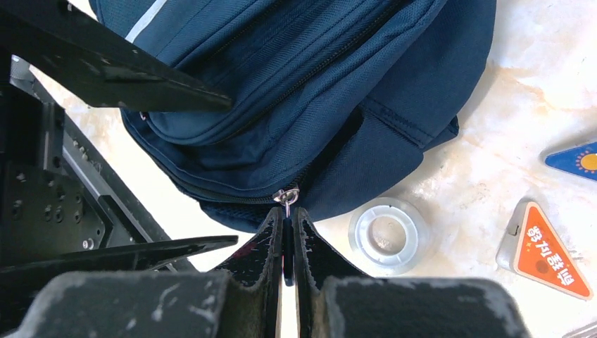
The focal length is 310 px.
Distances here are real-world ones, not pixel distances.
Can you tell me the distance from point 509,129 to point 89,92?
0.730 feet

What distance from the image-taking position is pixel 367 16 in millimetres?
121

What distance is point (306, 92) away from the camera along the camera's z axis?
0.136 m

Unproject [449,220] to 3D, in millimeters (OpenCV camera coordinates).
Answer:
(91, 30, 184)

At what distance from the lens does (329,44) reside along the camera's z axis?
127mm

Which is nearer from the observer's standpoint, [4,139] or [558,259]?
[4,139]

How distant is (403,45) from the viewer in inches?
4.62

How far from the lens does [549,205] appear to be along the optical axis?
0.160 m

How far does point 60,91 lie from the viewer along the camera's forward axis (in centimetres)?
43.7

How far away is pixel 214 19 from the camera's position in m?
0.141

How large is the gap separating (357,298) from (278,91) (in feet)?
0.388

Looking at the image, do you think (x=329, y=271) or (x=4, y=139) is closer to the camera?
(x=329, y=271)

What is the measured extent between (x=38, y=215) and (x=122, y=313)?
0.437 feet

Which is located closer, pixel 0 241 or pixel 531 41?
pixel 0 241

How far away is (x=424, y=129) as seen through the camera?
0.153m

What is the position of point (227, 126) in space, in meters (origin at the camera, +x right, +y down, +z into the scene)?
(-0.035, -0.022, 0.148)

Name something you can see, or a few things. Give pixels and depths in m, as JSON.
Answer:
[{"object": "orange triangular tag", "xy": [541, 255], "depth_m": 0.151}, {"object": "blue triangular tag", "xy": [579, 160], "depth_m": 0.147}]

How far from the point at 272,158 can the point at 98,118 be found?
34.8cm
